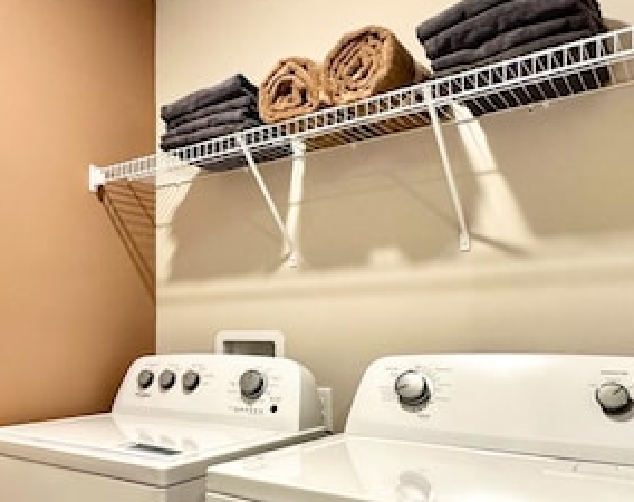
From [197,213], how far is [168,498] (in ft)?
4.07

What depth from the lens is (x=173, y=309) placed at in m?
2.13

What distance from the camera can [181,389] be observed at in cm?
167

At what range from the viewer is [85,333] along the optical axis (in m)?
1.86

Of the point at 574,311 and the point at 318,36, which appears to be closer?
the point at 574,311

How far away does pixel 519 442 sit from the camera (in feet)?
4.20

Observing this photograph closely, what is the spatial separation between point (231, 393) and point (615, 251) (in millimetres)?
933

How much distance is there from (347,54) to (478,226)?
1.77 ft

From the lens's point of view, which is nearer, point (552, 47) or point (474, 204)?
point (552, 47)

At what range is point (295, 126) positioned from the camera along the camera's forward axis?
172cm

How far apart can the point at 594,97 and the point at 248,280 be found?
1.00 m

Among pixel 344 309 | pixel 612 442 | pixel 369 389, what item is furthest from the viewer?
pixel 344 309

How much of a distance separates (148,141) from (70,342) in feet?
2.74

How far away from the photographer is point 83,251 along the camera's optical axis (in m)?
1.90

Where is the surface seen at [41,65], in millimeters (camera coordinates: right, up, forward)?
(-848, 569, 1817)

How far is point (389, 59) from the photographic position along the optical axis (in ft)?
5.13

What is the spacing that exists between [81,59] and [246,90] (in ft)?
2.02

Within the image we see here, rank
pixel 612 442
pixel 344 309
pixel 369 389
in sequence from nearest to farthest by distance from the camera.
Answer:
pixel 612 442 < pixel 369 389 < pixel 344 309

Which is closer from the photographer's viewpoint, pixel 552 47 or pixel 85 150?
pixel 552 47

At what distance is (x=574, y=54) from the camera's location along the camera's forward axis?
4.92 feet

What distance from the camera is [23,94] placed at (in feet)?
5.71

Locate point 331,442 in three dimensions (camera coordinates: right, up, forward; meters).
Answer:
(0.02, -0.43, 1.35)

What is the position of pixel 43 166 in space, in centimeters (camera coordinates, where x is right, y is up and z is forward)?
(-84, 26, 178)
